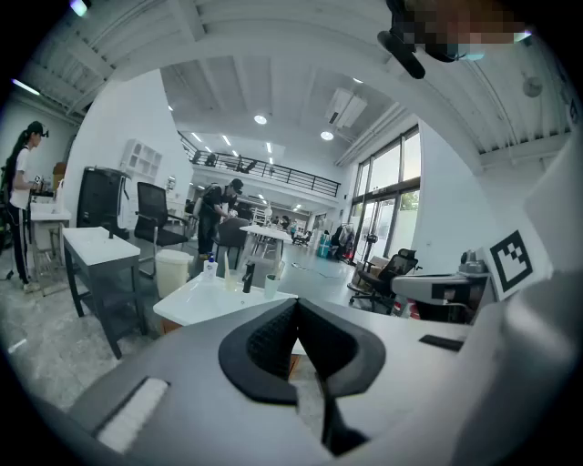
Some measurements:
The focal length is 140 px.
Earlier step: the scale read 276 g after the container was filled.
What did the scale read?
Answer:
The scale read 276 g.
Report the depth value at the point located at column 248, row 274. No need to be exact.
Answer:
0.7 m
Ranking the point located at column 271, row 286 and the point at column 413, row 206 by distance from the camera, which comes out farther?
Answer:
the point at column 413, row 206
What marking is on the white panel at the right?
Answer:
A black-and-white square fiducial marker
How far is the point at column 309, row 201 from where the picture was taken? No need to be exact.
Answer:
6.7 m
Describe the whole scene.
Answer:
A large white room with a railed upper level and tall windows holds tables, office chairs and various items. A few people in caps stand working at tables, one of them at the far left. Dark gripper jaws are in the foreground, above a pale surface.
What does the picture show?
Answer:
It's a fisheye view of a bright, high-ceilinged workspace with tables, office chairs and several people, seen past a dark gripper.
